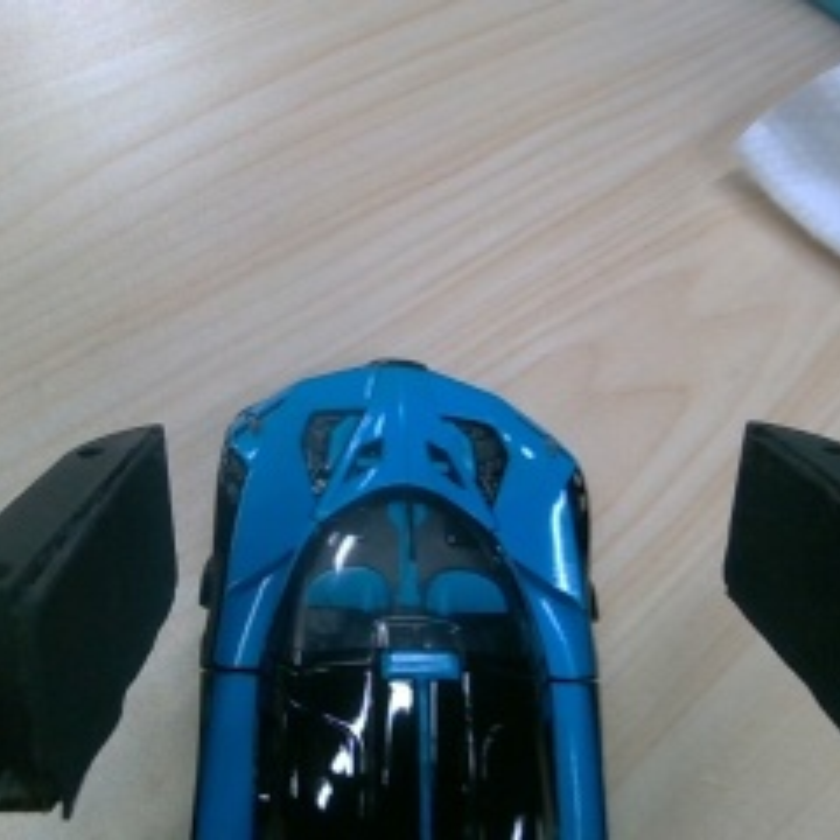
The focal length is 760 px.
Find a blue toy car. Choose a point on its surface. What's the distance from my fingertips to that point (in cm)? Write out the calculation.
Where the fingertips would meet: at (447, 463), depth ~ 11.2 cm
Blue toy car: at (400, 708), depth ~ 11.1 cm
Forward = object depth - fingertip depth = 11.1 - 11.2 = -0.1 cm
Right of the fingertips ~ -0.7 cm
Down from the fingertips ~ 3.6 cm
Total distance = sqrt(forward**2 + right**2 + down**2) = sqrt((-0.1)**2 + (-0.7)**2 + 3.6**2) = 3.7 cm
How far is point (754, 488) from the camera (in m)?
0.087
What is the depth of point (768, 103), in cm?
23.1
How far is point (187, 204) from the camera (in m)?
0.185
